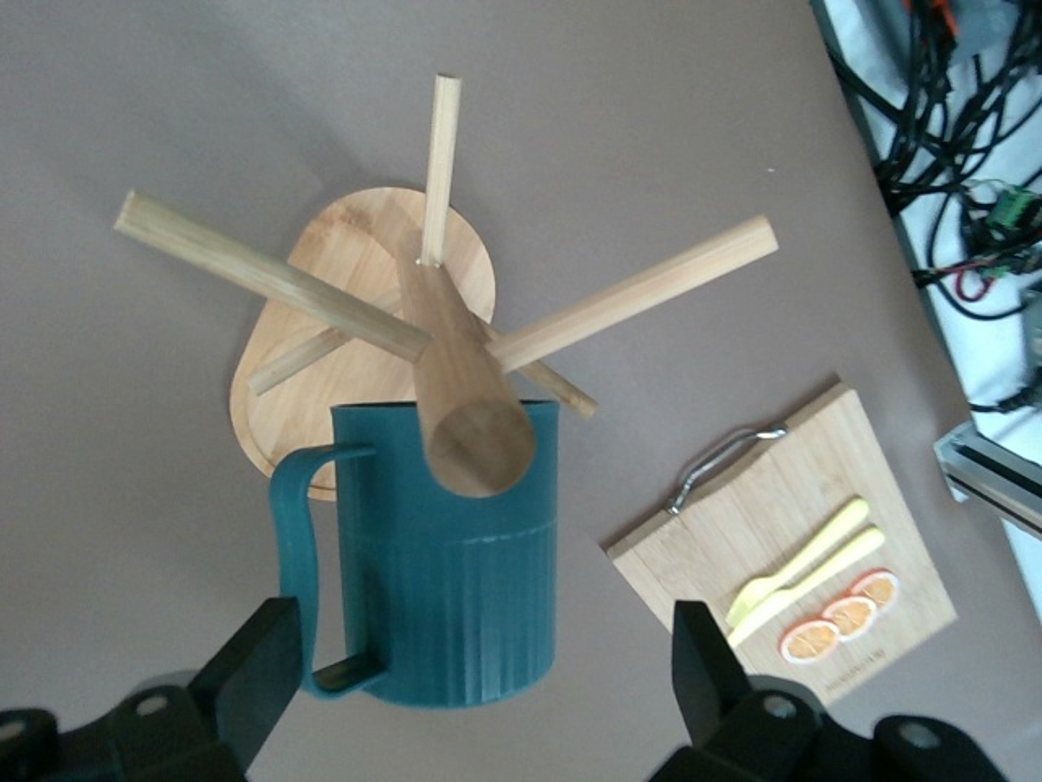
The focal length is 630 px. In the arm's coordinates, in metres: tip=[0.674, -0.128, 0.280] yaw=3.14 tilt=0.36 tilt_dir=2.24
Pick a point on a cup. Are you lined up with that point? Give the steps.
Cup: at (446, 574)
Where the gripper would land: (467, 562)
Offset right in the picture ≈ -0.007 m
Offset up in the picture ≈ -0.003 m
Picture right, in the arm's axes = (cos(yaw), sin(yaw)) = (cos(3.14), sin(3.14)) = (-1.000, 0.002)
Picture up, in the arm's axes = (-sin(yaw), cos(yaw)) = (-0.002, -1.000)
Move = offset right * picture right + offset up * picture up = -0.007 * (-1.000, 0.002) + (-0.003) * (-0.002, -1.000) = (0.007, 0.003) m
New position = tip + move = (0.674, -0.128) + (0.007, 0.003) = (0.681, -0.125) m
Length of the move = sqrt(0.007^2 + 0.003^2) = 0.008 m
Lined up (within 0.02 m)? 0.008 < 0.02, so yes
